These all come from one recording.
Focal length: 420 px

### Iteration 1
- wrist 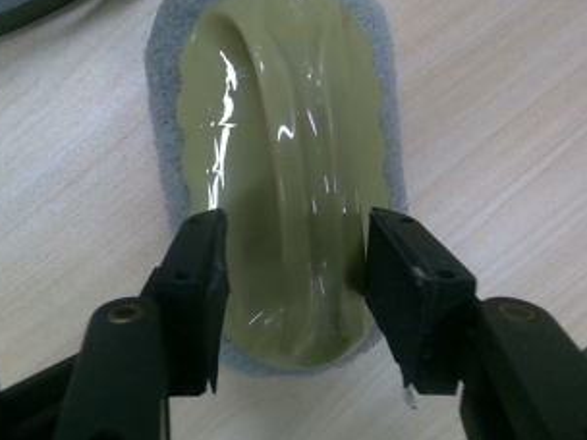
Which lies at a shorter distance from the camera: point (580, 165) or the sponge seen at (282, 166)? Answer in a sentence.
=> For point (580, 165) versus the sponge seen at (282, 166), closer to the camera is the sponge seen at (282, 166).
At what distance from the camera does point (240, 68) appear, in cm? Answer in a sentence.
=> From where the picture was taken, point (240, 68) is about 10.4 centimetres away.
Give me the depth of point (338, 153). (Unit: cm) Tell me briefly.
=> The depth of point (338, 153) is 10.5 centimetres.

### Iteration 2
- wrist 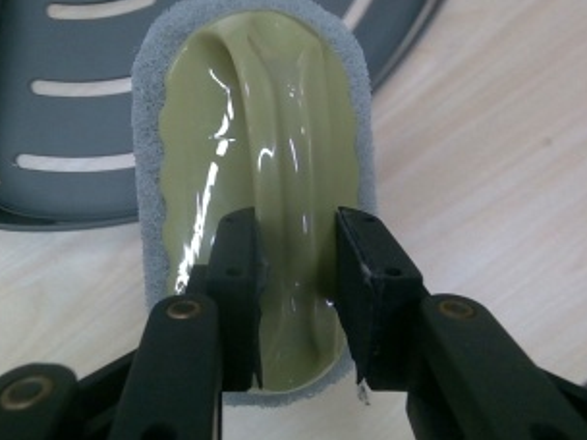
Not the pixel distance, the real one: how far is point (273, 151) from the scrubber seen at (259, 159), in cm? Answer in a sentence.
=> The vector from point (273, 151) to the scrubber seen at (259, 159) has a length of 0.4 centimetres.
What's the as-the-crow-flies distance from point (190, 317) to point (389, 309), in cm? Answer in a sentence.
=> The direct distance between point (190, 317) and point (389, 309) works out to 3.6 centimetres.
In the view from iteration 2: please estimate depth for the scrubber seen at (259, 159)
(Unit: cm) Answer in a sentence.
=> Measured from the camera, the scrubber seen at (259, 159) is 9.8 centimetres away.
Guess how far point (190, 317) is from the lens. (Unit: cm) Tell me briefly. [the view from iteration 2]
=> The camera's distance to point (190, 317) comes out to 6.8 centimetres.

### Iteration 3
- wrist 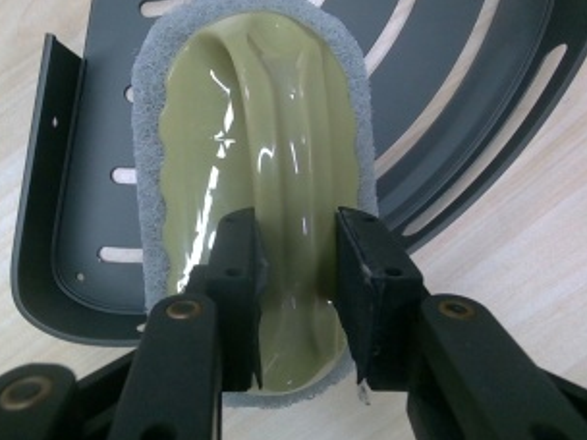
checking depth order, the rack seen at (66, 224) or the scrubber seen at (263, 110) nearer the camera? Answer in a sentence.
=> When the rack seen at (66, 224) and the scrubber seen at (263, 110) are compared by distance to the camera, the closer is the scrubber.
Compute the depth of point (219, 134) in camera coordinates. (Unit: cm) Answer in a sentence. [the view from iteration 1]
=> Seen from the camera, point (219, 134) lies at a depth of 11.0 centimetres.
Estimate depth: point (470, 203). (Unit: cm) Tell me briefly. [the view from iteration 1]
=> Point (470, 203) appears at a camera distance of 17.6 centimetres.
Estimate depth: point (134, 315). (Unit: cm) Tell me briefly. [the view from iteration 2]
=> Point (134, 315) lies at roughly 23.4 centimetres from the camera.
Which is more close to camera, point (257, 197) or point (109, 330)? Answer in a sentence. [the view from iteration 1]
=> Looking at point (257, 197) and point (109, 330), what sits nearer the lens is point (109, 330).
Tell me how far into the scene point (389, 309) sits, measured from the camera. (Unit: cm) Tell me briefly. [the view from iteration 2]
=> From the lens, point (389, 309) is about 7.8 centimetres away.
